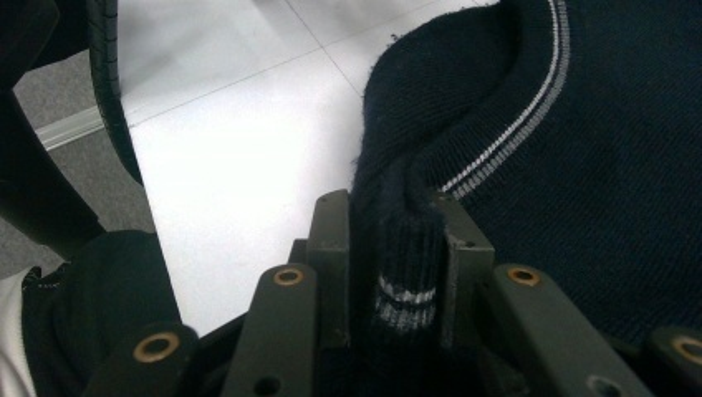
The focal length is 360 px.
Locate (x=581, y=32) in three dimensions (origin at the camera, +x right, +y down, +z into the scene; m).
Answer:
(0.110, -0.079, 0.169)

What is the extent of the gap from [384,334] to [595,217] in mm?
79

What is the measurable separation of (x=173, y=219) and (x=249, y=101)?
6.8 cm

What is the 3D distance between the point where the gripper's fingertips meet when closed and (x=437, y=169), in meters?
0.026

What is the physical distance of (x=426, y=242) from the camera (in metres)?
0.079

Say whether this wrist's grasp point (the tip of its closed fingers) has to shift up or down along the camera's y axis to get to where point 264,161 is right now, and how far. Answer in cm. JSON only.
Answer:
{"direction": "up", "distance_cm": 2.5}

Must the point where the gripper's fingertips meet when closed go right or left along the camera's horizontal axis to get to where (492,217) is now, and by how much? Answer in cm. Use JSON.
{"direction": "right", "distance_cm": 3.5}

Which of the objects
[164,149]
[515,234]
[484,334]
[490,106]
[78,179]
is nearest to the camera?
[484,334]

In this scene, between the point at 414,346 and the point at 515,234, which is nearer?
the point at 414,346

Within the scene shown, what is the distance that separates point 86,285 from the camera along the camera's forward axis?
0.781 ft

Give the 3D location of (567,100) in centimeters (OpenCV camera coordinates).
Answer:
(8.8, -4.0, 14.5)

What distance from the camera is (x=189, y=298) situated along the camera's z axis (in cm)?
13.8

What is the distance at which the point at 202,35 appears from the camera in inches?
8.02

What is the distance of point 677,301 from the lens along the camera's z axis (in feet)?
0.301

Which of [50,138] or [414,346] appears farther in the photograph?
[50,138]

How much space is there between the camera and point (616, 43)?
0.168 metres

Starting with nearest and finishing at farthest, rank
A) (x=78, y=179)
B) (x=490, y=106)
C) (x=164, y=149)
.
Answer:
(x=490, y=106) < (x=164, y=149) < (x=78, y=179)

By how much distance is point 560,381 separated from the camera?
0.048 metres

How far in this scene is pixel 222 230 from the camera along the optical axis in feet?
0.493

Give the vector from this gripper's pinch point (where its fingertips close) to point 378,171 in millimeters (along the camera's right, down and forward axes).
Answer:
(0, -17, 3)

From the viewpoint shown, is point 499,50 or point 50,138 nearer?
point 499,50

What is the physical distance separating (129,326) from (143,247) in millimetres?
62

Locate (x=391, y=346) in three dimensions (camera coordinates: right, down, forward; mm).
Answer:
(9, 33, 80)

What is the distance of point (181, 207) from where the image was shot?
0.512 feet

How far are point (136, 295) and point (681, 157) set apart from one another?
11.19 inches

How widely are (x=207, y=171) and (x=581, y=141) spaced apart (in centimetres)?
15.4

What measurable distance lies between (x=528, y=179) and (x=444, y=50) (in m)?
0.080
